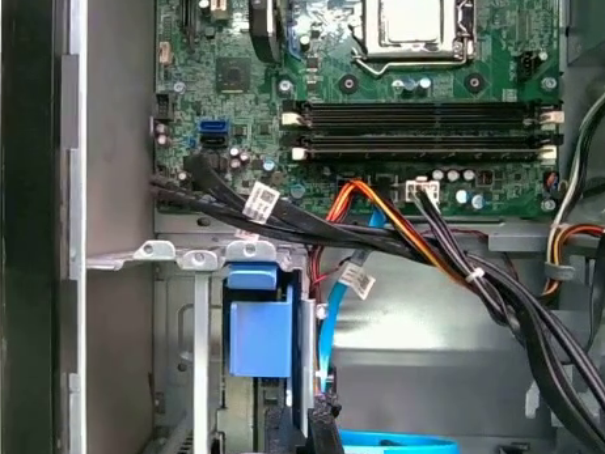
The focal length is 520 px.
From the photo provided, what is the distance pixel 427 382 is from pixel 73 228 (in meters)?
0.249

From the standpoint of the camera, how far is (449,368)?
0.336 metres

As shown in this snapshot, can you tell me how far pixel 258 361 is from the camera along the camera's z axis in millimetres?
180

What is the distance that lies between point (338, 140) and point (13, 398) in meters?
0.214

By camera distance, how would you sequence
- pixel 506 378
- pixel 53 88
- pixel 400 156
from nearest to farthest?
pixel 53 88 → pixel 400 156 → pixel 506 378

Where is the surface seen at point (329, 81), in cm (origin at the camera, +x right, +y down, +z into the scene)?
(1.6, -8.9, 31.8)

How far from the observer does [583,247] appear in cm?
28.0

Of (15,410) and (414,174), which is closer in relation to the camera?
(15,410)

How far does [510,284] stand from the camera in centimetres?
26.0

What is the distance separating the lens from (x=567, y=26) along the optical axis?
0.325m

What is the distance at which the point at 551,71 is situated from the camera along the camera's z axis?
1.036ft

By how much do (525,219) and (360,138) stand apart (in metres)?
0.115

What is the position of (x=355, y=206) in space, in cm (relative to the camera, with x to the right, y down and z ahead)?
(3.1, -1.3, 31.5)

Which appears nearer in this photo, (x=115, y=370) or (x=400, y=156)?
(x=115, y=370)

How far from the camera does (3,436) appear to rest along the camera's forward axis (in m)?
0.164

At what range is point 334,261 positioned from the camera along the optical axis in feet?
0.951

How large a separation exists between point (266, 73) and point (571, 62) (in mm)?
184

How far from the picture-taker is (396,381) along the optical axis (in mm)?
336

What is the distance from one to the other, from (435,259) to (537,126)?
0.113 m

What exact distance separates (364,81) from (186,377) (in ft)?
0.718

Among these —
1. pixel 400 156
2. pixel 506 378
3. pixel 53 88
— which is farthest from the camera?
pixel 506 378

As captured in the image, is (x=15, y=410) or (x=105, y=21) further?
(x=105, y=21)

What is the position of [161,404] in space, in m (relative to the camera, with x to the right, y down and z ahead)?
(-0.092, 0.116, 0.331)
